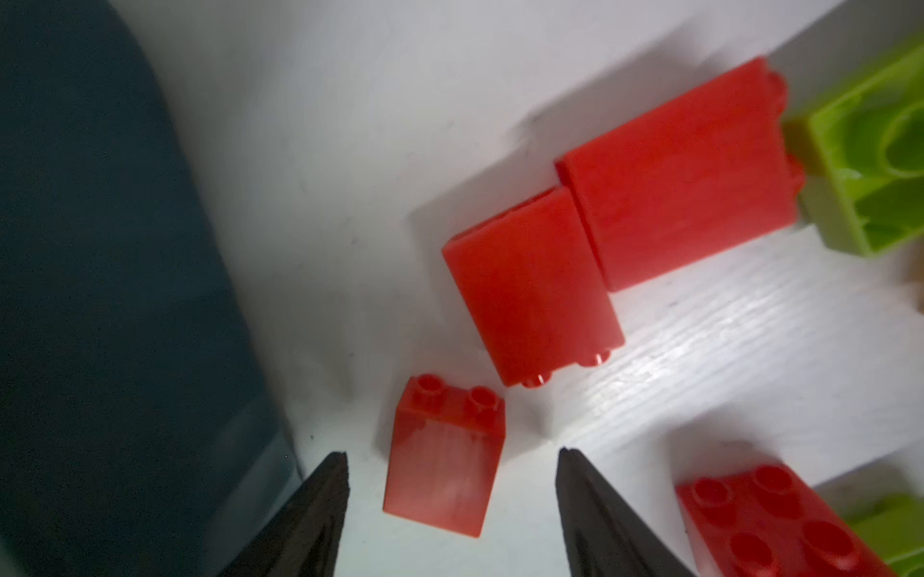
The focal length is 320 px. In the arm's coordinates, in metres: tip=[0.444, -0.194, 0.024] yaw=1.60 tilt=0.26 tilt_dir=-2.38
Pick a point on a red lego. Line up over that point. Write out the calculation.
Red lego: pixel (450, 423)
Where the gripper would land: (452, 471)
Gap right in the picture ≈ -0.001 m
Gap up in the picture ≈ 0.016 m
Picture right, in the arm's axes = (cos(yaw), sin(yaw)) = (cos(1.60), sin(1.60)) = (-0.029, 1.000)
Picture up, in the arm's axes = (-sin(yaw), cos(yaw)) = (-1.000, -0.029)
Move = gap right * picture right + gap up * picture up = -0.001 * (-0.029, 1.000) + 0.016 * (-1.000, -0.029) = (-0.016, -0.001) m
Target = tip + move = (0.444, -0.194) + (-0.016, -0.001) = (0.428, -0.195) m
Length of the move = sqrt((-0.016)^2 + (-0.001)^2) = 0.016 m
Already lined up (within 0.02 m)? 0.016 < 0.02, so yes
